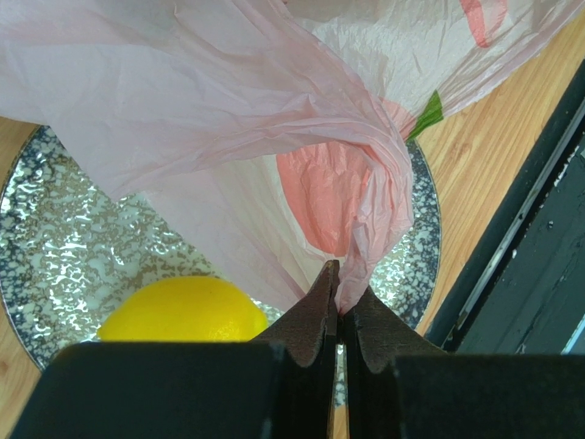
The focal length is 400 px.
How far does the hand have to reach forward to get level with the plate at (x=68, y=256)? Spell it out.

Five centimetres.

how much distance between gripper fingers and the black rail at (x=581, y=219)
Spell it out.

Thirty-one centimetres.

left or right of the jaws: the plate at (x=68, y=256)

Left.

